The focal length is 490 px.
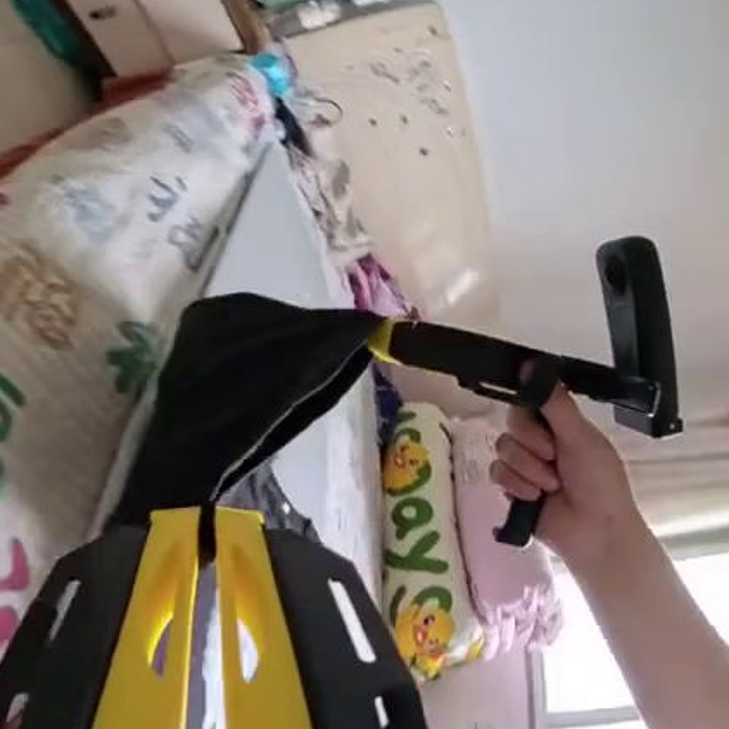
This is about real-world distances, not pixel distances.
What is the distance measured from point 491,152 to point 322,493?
161.1 centimetres

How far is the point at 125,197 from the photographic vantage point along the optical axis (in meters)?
0.412

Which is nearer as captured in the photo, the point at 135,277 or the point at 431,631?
the point at 135,277

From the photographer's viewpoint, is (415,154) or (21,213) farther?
(415,154)

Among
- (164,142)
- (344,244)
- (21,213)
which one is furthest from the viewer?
(344,244)

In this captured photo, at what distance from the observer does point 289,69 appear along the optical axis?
1243mm

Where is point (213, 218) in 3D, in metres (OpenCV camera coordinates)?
(-0.181, -0.194, 0.605)

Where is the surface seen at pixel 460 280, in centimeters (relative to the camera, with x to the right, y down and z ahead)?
(42.7, -37.4, 220.2)

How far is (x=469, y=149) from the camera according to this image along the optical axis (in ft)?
6.065

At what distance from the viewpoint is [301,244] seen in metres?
1.074

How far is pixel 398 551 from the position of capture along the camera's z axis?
1.483m

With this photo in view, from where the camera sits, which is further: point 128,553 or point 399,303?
point 399,303

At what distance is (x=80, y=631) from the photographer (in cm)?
6.4

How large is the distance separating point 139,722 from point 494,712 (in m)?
2.008

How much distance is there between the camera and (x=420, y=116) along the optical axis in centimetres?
173.3

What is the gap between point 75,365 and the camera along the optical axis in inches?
10.95

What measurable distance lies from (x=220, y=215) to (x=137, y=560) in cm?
61.3

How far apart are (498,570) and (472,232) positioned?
133.2cm

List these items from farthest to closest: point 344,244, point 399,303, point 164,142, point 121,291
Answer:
point 399,303 → point 344,244 → point 164,142 → point 121,291

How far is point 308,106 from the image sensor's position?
1343 millimetres

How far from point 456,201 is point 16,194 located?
6.081 ft

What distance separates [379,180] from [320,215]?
19.04 inches

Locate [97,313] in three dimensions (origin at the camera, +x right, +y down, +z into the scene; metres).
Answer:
(-0.187, -0.046, 0.319)
